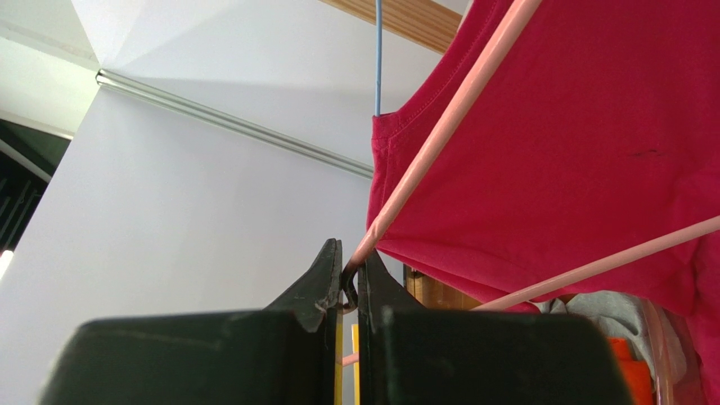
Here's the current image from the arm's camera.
Tell me whether the spot at pixel <36, 308> is closer to the camera than the spot at pixel <242, 124>.
a: No b: Yes

b: Yes

How far from the camera would you say the spot at pixel <368, 79> is?
a: 1233 millimetres b: 3214 millimetres c: 1991 millimetres d: 764 millimetres

d: 764 millimetres

Quick one: depth of the spot at pixel <558, 117>?
a: 527 millimetres b: 321 millimetres

b: 321 millimetres

How far does the spot at pixel <36, 308> sit from the spot at pixel <55, 60>?
a: 434 millimetres b: 726 millimetres c: 2032 millimetres d: 1214 millimetres

b: 726 millimetres

Could you work out the distance between the spot at pixel <347, 238> and the spot at pixel <558, 117>?
a: 820 millimetres b: 502 millimetres

a: 820 millimetres

Compare the spot at pixel <55, 60> with the spot at pixel <448, 98>: which one is closer to the camera?
a: the spot at pixel <55, 60> b: the spot at pixel <448, 98>

b: the spot at pixel <448, 98>

How much is the distance from the spot at pixel <242, 124> to the spot at pixel <448, 98>?
a: 813 millimetres b: 1517 millimetres

a: 813 millimetres

